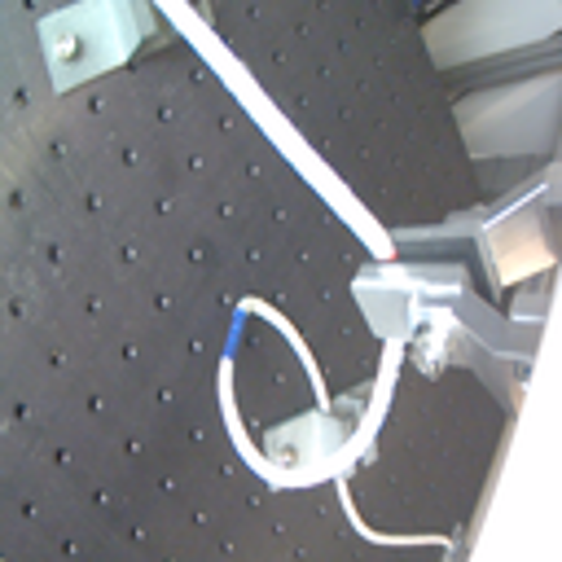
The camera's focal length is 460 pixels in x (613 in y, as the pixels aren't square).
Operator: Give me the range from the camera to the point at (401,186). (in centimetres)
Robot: roughly 33.0 centimetres
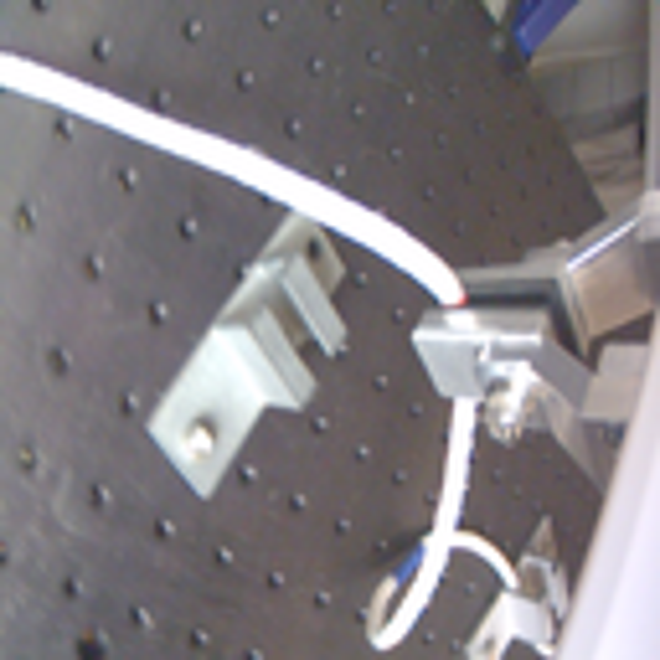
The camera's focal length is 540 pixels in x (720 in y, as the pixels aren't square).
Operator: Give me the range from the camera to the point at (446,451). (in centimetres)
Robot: roughly 26.4 centimetres
